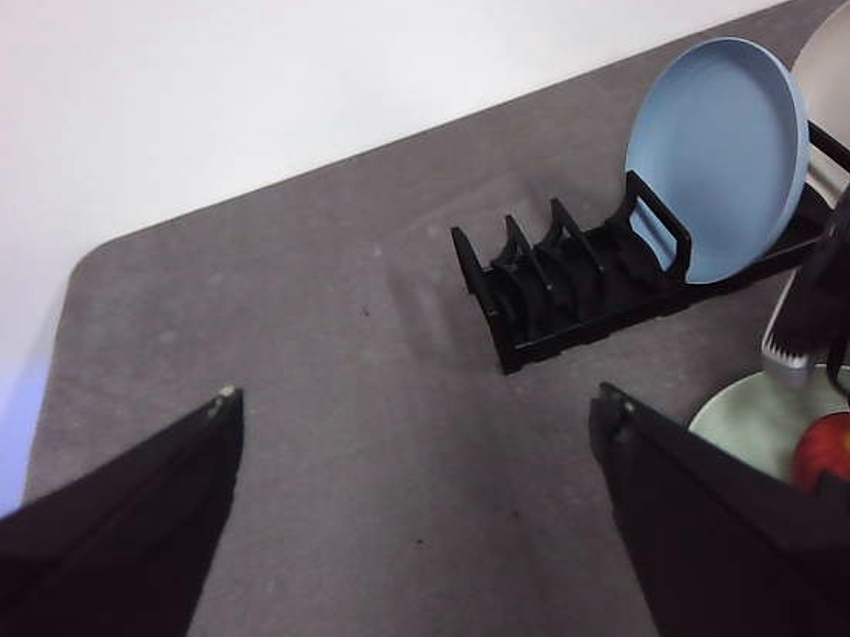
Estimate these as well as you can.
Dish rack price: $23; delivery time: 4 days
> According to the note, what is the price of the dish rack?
The dish rack costs $23.
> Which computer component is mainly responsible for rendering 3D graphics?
The graphics card (GPU)
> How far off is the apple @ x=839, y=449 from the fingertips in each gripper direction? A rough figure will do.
27 centimeters to the right, 19 centimeters down, 26 centimeters forward.
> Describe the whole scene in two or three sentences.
A grey surface with a rounded corner stretches across the view, with a plain white area beyond it. On the right, a black rack holds a blue plate upright with a paler one behind it, and a round red item sits on a pale green dish nearby. Two dark gripper jaws reach in from the lower corners.
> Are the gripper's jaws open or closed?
Open
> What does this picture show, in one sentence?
It shows a gripper's view of a grey surface with a black dish rack, some plates and a round red item on the right.
